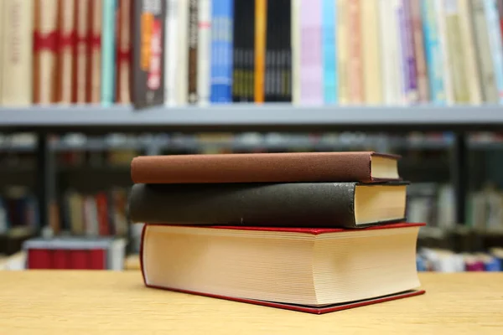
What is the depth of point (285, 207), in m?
0.51
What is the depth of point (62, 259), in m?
1.01
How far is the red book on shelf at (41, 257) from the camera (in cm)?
101.5
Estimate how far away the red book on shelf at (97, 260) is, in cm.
102.3
